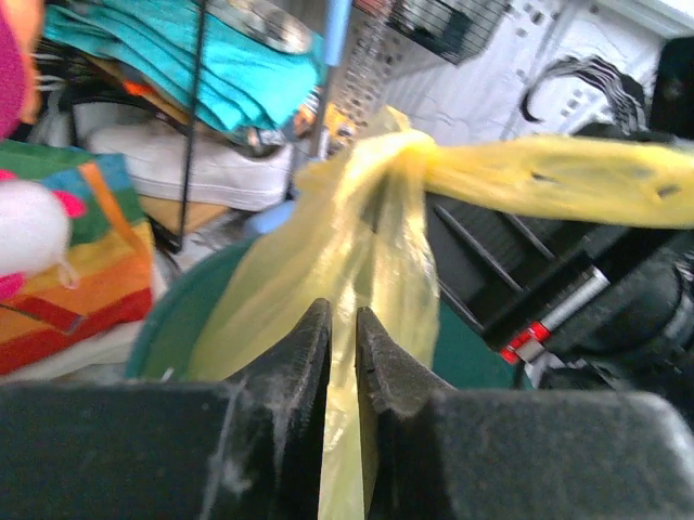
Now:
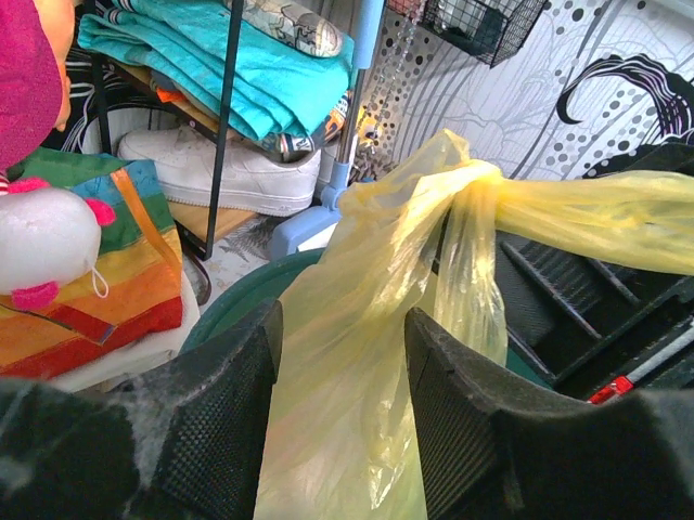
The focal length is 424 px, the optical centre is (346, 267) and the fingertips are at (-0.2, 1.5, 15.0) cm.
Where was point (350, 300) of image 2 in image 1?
[301, 258]
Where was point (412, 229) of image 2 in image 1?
[352, 190]
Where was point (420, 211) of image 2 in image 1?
[358, 174]
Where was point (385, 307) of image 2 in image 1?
[331, 261]
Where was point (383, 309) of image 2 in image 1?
[329, 263]
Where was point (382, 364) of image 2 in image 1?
[333, 316]
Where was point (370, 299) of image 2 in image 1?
[318, 253]
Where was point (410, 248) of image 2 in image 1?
[351, 207]
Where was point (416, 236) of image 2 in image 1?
[357, 197]
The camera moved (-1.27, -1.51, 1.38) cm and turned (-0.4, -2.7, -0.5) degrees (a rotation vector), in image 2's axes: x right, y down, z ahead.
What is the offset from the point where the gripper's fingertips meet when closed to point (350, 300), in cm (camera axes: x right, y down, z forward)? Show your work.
Match in image 1: (301, 258)
Lens distortion: small
Without the rotation = (301, 258) rotated by (0.4, 2.7, 0.5) degrees = (321, 255)
Parallax in y = 255 - 300 = -45 px
Pixels from centre = 255 - 267 = -12 px
Depth = (focal length * move down - pixels from centre * move ahead) / parallax = (424 * (-1.51) - (-12) * 1.38) / (-45) = (-640.24 - (-16.56)) / (-45) = -623.68 / (-45) = 13.9 cm
Right of the camera = (x - centre x) * depth / focal length = (350 - 346) * 13.9 / 424 = 0.1 cm
Down from the camera = (y - centre y) * depth / focal length = (300 - 267) * 13.9 / 424 = 1.1 cm
Offset = (right, down, depth) - fingertips = (0.1, 1.1, 13.9) - (-0.2, 1.5, 15.0) = (0.3, -0.4, -1.1) cm
Would the fingertips close on that exact spot? maybe
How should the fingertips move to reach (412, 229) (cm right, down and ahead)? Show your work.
Match in image 1: (352, 190)
Lens distortion: small
Without the rotation = (352, 190) rotated by (0.4, 2.7, 0.5) degrees = (373, 187)
Parallax in y = 187 - 229 = -42 px
Pixels from centre = 187 - 267 = -80 px
Depth = (focal length * move down - pixels from centre * move ahead) / parallax = (424 * (-1.51) - (-80) * 1.38) / (-42) = (-640.24 - (-110.4)) / (-42) = -529.84 / (-42) = 12.6 cm
Right of the camera = (x - centre x) * depth / focal length = (412 - 346) * 12.6 / 424 = 2.0 cm
Down from the camera = (y - centre y) * depth / focal length = (229 - 267) * 12.6 / 424 = -1.1 cm
Offset = (right, down, depth) - fingertips = (2.0, -1.1, 12.6) - (-0.2, 1.5, 15.0) = (2.2, -2.6, -2.4) cm
Would the fingertips close on that exact spot? no
